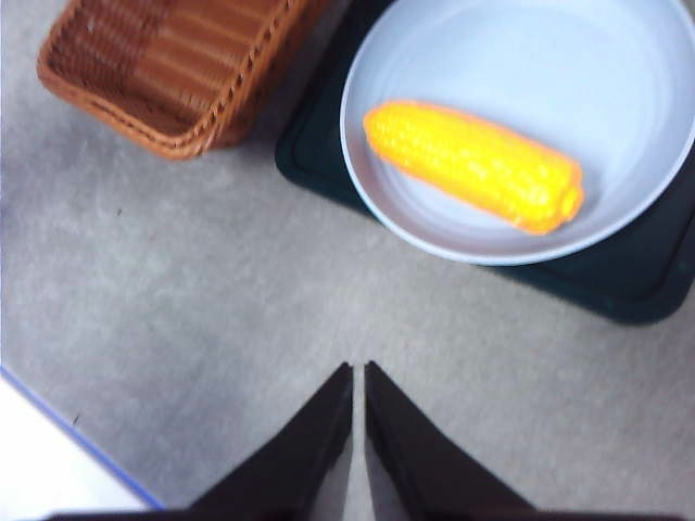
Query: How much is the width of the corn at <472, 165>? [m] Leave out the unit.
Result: 0.044
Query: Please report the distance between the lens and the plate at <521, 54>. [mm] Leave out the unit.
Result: 308
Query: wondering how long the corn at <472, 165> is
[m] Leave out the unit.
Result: 0.130
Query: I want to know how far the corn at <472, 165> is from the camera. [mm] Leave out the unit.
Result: 259
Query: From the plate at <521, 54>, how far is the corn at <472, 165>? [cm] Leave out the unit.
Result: 10.2
